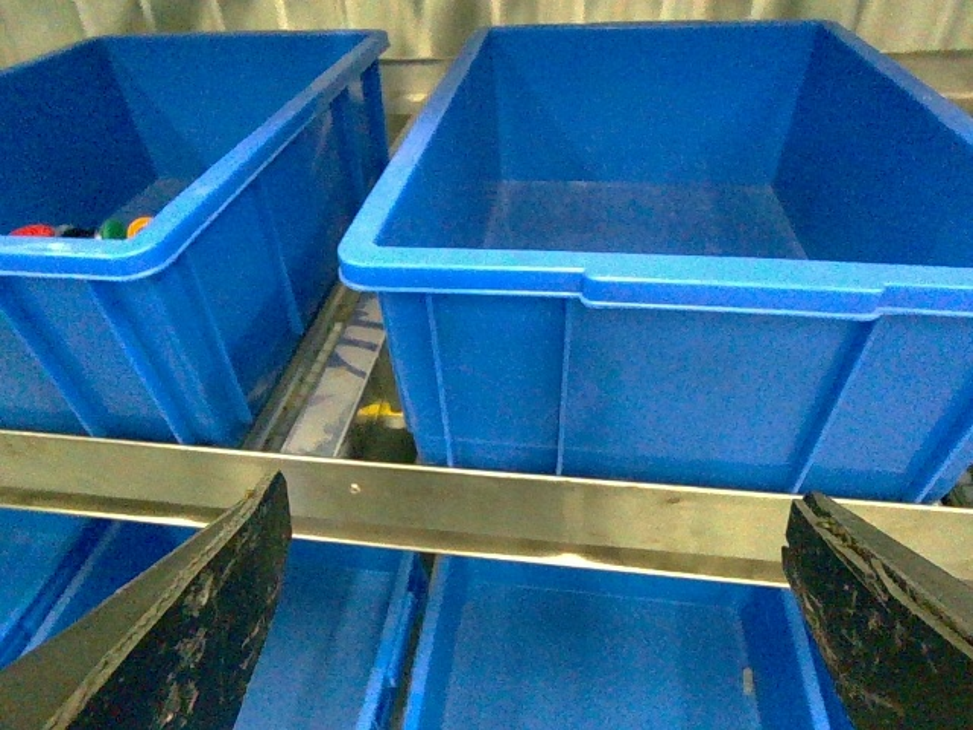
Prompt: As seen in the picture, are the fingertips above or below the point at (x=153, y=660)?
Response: above

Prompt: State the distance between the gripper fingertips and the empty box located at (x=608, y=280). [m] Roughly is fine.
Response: 0.17 meters

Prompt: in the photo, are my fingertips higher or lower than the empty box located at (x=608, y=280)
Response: lower

